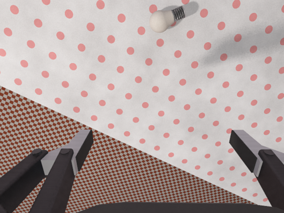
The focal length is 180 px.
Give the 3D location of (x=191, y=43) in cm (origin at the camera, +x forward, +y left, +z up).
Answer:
(19.9, -5.5, 6.9)

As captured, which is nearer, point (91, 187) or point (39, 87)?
point (39, 87)

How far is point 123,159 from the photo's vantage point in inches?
42.24

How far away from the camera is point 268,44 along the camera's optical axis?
0.202 m

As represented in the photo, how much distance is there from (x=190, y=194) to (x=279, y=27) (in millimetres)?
1227

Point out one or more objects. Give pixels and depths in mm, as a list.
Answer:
- bulb (165, 18): 171 mm

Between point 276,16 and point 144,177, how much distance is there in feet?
3.598

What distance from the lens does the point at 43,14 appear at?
182 mm

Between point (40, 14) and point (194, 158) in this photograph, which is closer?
point (40, 14)

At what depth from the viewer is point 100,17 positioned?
0.185m

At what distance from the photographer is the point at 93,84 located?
0.696 feet

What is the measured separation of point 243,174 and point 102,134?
817 millimetres

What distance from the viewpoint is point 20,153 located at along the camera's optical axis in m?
1.029

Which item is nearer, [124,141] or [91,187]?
[124,141]

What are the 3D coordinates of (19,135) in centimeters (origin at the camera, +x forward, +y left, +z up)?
(98.4, 67.1, -15.9)

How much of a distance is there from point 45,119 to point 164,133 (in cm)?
89.5

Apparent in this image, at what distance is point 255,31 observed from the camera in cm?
19.6

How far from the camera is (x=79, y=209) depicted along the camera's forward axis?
122.3 centimetres
